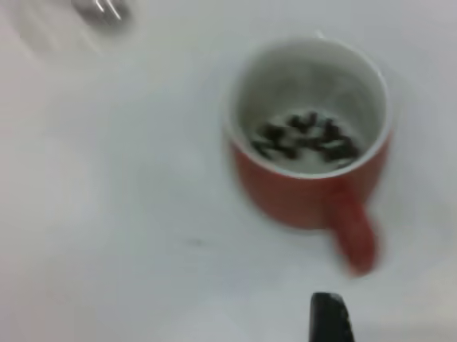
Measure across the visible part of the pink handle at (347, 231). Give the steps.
Real span ~ 2.0 cm
Endpoints: (335, 237), (369, 221)
Span in pixels = sqrt((369 - 335)**2 + (237 - 221)**2) = 38 px
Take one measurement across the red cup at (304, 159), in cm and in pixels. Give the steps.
Real span ~ 10.5 cm
Endpoints: (297, 228), (318, 39)
Span in pixels = sqrt((318 - 297)**2 + (228 - 39)**2) = 190 px
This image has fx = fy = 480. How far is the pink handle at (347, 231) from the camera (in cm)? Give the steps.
Depth = focal length * real span / span in pixels = 480 * 2.0 / 38 = 25.3 cm
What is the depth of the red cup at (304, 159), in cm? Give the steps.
Depth = focal length * real span / span in pixels = 480 * 10.5 / 190 = 26.5 cm
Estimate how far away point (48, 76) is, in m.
0.345
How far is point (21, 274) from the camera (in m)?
0.310
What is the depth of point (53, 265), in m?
0.309
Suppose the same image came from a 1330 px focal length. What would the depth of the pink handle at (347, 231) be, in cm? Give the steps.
Depth = focal length * real span / span in pixels = 1330 * 2.0 / 38 = 70.0 cm
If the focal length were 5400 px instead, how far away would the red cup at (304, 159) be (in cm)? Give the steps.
Depth = focal length * real span / span in pixels = 5400 * 10.5 / 190 = 298.4 cm
